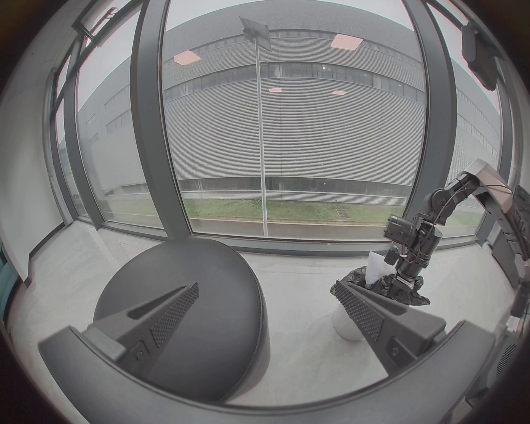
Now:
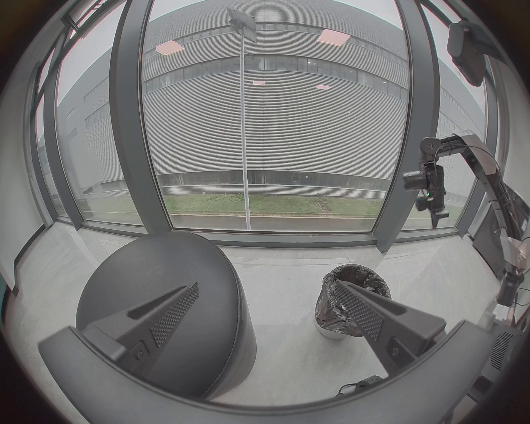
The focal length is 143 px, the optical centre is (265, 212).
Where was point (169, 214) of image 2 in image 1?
[188, 218]
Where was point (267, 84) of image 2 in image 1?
[283, 91]
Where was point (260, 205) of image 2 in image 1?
[277, 211]
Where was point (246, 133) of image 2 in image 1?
[264, 140]
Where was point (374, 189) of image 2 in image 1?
[394, 196]
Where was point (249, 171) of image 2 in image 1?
[267, 178]
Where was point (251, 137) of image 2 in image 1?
[268, 143]
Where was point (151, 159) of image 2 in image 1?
[172, 165]
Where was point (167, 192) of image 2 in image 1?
[187, 197]
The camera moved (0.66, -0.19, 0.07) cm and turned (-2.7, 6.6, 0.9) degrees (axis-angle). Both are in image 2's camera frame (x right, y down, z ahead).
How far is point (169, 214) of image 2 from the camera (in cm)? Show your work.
Match in image 1: (188, 218)
Lens distortion: too large to triangulate
Depth by eye ~ 84.9 cm
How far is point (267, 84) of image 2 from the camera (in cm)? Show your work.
Match in image 1: (283, 91)
Lens distortion: too large to triangulate
Depth by eye ~ 49.2 cm
